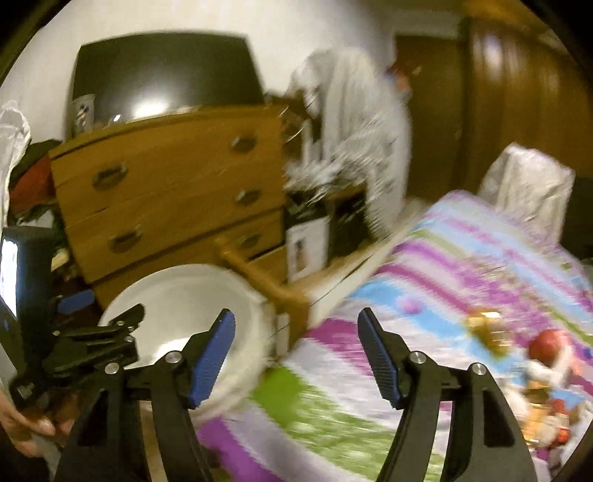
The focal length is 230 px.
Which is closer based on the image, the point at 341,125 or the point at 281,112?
the point at 281,112

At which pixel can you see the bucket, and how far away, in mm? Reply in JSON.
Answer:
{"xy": [178, 293], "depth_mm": 370}

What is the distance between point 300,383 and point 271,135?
2.569 feet

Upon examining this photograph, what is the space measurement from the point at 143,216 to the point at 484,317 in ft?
2.619

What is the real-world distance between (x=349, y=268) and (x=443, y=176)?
1.780 m

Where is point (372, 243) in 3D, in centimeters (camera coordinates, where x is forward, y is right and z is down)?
(148.0, 51.5, -6.2)

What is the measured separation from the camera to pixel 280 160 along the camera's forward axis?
0.827 meters

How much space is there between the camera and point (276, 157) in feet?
2.644

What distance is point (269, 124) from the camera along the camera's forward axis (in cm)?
72.3

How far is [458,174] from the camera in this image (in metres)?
1.891

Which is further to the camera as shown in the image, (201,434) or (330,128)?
(330,128)

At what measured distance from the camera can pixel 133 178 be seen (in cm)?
47.5

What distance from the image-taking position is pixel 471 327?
0.273 m

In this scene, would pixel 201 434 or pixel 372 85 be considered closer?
pixel 201 434

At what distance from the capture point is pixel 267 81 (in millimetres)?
1024

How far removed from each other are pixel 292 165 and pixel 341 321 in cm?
108.2

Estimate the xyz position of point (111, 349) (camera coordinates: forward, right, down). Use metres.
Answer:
(0.114, -0.134, 0.070)

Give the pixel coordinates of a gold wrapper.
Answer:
[485, 330]

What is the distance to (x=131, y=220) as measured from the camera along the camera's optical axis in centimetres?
51.1
